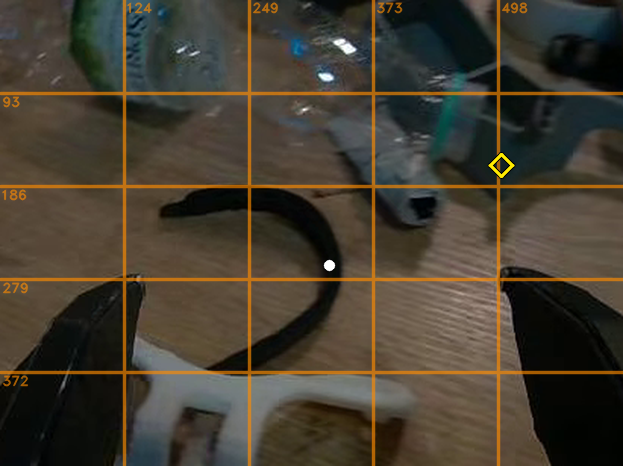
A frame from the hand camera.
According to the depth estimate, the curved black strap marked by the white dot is 243mm from the camera.
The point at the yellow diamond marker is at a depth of 275mm.
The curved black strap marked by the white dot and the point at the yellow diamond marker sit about 93mm from each other.
